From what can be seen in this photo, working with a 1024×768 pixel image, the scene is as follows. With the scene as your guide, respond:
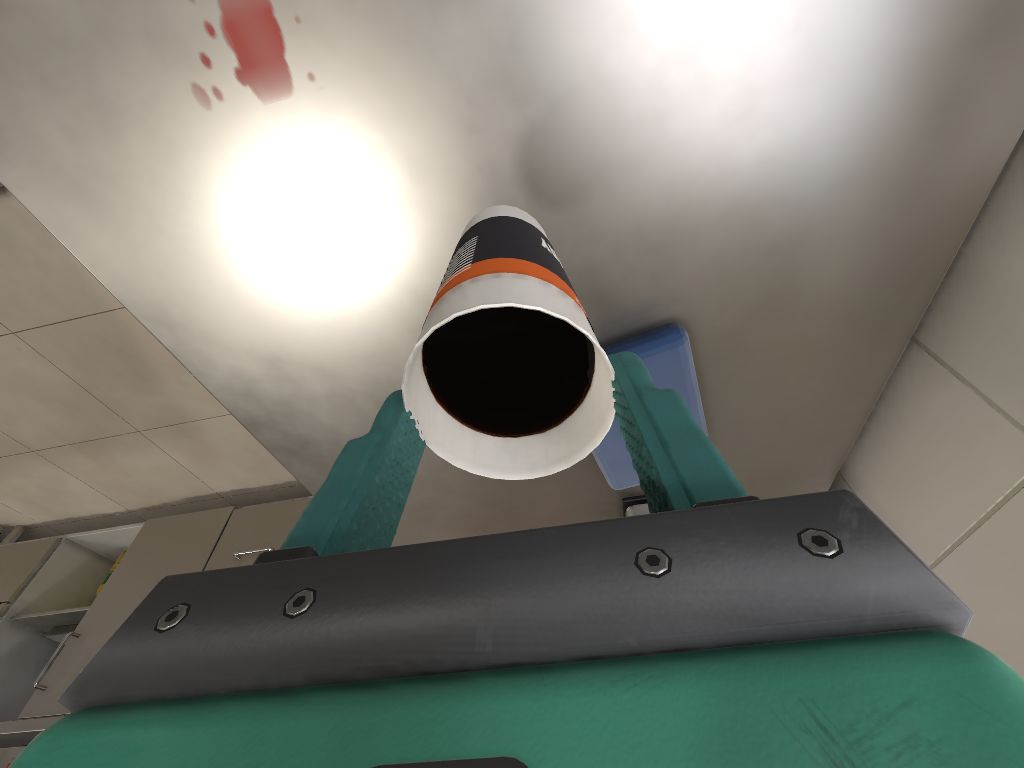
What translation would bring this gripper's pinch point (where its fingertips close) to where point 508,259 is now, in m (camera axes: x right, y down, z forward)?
(-0.002, -0.046, -0.012)

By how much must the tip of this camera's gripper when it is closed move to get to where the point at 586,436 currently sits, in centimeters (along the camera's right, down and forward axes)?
(2.8, 1.6, 0.8)

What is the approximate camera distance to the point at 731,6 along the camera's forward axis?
206 mm

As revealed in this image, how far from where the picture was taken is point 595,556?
58 millimetres

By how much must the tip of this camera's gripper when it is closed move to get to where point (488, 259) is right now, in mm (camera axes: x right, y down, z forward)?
(-8, -46, -11)

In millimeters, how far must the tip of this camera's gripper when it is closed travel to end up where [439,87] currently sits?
181

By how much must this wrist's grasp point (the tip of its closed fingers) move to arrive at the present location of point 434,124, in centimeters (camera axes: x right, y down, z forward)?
(-4.4, -14.9, 8.3)

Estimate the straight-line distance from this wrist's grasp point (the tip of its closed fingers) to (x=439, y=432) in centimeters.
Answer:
3.2

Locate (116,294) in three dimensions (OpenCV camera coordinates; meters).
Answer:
(-0.282, -0.064, 0.301)

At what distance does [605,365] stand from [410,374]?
0.204 feet

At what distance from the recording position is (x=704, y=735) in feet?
0.126

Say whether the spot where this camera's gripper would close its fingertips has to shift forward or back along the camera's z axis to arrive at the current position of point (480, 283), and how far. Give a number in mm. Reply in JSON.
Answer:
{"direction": "back", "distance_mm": 25}

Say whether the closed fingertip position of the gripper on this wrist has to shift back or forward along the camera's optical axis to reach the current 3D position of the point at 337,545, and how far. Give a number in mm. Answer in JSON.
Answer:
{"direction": "back", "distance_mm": 64}

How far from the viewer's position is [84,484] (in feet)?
6.300

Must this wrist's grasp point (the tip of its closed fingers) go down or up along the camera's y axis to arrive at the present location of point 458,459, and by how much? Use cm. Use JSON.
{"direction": "down", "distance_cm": 2.5}

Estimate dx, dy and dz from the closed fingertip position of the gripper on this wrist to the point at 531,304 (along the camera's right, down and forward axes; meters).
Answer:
(0.005, -0.026, -0.037)

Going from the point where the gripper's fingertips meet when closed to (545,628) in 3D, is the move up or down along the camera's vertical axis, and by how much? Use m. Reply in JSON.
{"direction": "down", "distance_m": 0.025}

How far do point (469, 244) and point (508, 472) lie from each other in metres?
0.091

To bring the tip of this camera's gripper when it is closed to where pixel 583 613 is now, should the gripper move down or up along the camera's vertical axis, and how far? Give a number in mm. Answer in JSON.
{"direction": "down", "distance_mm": 24}

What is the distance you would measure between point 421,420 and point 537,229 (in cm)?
9.9
